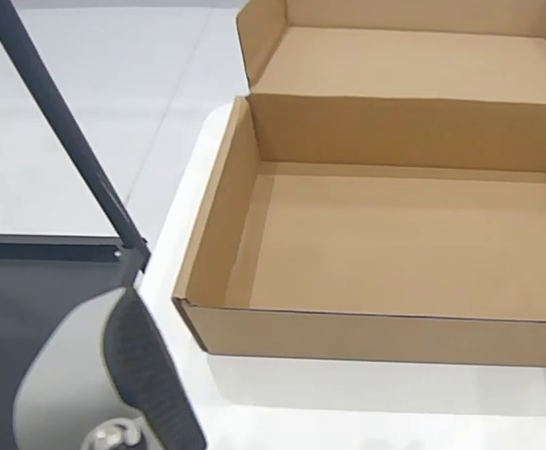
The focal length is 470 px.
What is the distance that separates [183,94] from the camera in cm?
155.1

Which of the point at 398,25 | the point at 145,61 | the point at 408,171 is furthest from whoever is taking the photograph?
the point at 145,61

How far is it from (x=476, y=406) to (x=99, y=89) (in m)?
1.557

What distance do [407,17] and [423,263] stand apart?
12.13 inches

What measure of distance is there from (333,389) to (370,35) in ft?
1.281

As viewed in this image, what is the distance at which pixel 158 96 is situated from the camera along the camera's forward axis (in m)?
1.552

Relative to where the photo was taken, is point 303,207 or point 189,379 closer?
point 189,379

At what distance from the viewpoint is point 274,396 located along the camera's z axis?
29.5 cm

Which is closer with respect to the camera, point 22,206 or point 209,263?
point 209,263

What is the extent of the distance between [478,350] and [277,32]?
376 millimetres

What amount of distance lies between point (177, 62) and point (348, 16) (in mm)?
1226

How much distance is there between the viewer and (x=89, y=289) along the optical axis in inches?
23.41

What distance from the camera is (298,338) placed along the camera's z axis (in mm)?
289

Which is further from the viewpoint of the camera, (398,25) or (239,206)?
(398,25)

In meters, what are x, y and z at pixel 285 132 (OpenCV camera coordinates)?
(0.012, -0.077, 0.418)

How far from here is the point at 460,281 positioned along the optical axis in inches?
13.42

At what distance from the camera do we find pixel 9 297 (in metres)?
0.599

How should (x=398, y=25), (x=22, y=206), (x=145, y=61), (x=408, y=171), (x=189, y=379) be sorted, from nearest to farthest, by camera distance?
(x=189, y=379) < (x=408, y=171) < (x=398, y=25) < (x=22, y=206) < (x=145, y=61)

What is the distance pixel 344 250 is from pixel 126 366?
0.290 meters

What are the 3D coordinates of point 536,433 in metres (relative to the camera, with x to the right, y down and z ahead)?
(0.163, 0.128, 0.255)

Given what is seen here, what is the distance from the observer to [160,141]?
1.417m

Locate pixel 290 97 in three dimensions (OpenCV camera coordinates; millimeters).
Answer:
(15, -100, 398)

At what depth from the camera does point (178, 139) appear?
1.418 meters
